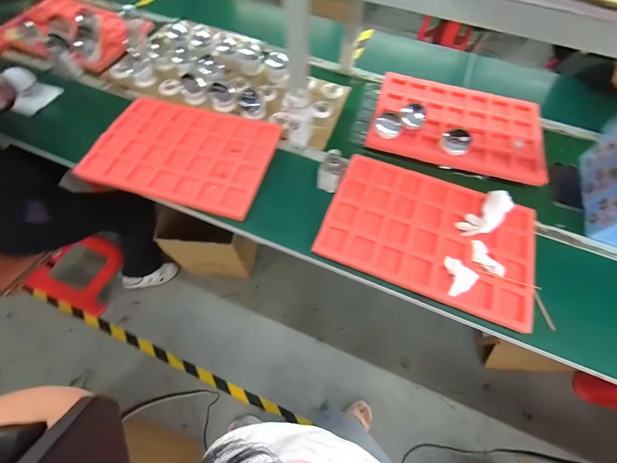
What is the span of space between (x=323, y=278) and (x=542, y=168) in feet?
2.936

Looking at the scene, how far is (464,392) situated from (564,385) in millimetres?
369

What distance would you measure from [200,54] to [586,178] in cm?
132.9

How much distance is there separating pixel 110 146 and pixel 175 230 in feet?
1.255

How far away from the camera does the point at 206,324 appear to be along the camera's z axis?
129.5cm

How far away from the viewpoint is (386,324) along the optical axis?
125.2cm

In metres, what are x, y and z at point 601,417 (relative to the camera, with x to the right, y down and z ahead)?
(1.081, 0.687, 0.995)

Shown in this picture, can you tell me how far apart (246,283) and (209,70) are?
90.0cm

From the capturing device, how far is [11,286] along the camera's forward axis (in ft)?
3.040

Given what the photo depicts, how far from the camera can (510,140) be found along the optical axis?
0.803 m

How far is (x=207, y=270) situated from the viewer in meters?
1.226

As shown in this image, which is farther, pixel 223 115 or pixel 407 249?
pixel 223 115

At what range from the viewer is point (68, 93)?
1.019 metres

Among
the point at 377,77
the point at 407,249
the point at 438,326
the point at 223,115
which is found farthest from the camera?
the point at 438,326

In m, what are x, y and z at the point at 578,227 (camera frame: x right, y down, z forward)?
(0.755, -0.011, 0.753)

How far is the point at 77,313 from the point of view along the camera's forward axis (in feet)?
4.081

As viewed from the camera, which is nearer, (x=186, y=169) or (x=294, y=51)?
(x=294, y=51)

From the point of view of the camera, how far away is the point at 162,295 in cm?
130.6

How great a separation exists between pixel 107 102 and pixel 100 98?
43mm

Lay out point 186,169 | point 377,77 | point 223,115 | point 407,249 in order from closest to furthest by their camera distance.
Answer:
1. point 407,249
2. point 186,169
3. point 223,115
4. point 377,77

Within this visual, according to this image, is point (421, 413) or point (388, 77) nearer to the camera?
point (388, 77)

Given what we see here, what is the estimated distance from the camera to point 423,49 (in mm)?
1569

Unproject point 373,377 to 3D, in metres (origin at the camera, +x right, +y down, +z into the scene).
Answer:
(0.295, 0.661, 1.218)
